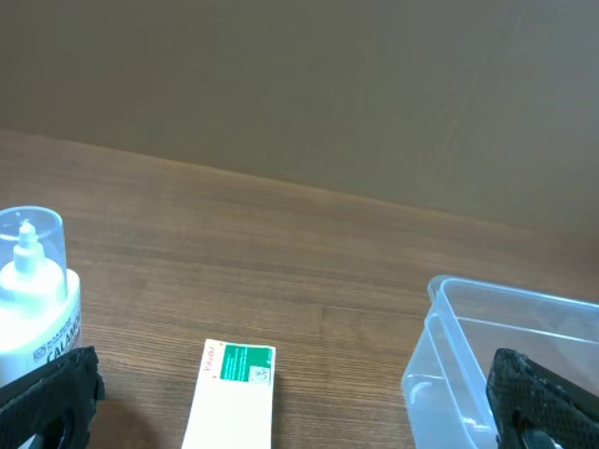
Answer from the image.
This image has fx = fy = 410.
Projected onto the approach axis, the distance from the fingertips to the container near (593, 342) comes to 6.9 inches.
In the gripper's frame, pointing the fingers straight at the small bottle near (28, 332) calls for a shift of 4.8 inches left and 2.1 inches down.
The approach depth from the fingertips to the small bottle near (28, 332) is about 2.9 inches.
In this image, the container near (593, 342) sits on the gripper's right.
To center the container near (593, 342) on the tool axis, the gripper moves 9.2 inches right and 5.9 inches down.
